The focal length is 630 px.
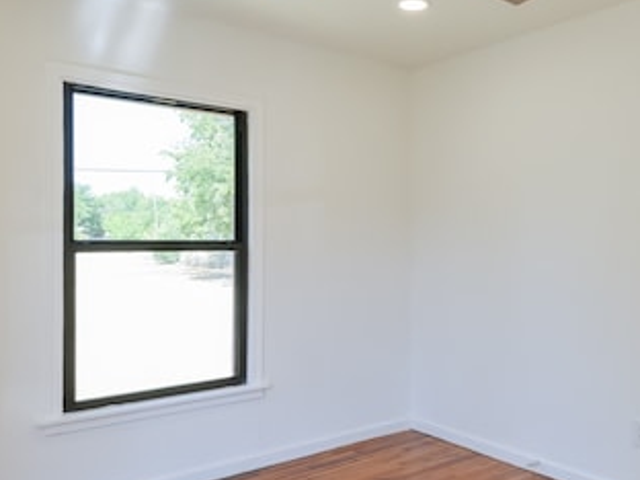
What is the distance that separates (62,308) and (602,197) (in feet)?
8.95

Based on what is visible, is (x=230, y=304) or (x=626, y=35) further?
(x=230, y=304)

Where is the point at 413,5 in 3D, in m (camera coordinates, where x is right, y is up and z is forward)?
(0.38, 0.92, 2.48)

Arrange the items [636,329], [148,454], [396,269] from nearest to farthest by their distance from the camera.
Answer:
[636,329]
[148,454]
[396,269]

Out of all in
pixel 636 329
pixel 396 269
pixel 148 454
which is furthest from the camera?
pixel 396 269

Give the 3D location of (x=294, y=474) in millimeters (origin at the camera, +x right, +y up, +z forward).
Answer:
(-126, -1342, 3655)

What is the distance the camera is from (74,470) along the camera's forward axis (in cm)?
328

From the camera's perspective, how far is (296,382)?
3952 millimetres

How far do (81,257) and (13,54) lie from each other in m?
0.97

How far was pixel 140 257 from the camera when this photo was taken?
350cm

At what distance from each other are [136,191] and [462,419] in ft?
7.85

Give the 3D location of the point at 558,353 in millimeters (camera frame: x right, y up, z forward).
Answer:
(1336, -636, 3349)

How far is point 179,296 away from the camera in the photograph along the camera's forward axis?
3647 mm

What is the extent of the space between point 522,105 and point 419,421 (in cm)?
226

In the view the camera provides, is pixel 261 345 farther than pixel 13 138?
Yes

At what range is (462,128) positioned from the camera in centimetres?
402

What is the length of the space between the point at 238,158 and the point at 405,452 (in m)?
2.07

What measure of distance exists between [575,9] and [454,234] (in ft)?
5.13

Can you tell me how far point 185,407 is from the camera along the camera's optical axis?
141 inches

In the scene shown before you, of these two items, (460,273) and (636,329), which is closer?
(636,329)

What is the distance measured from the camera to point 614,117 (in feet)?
10.0

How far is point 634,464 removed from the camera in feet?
9.64

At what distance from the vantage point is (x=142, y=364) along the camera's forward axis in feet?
11.6
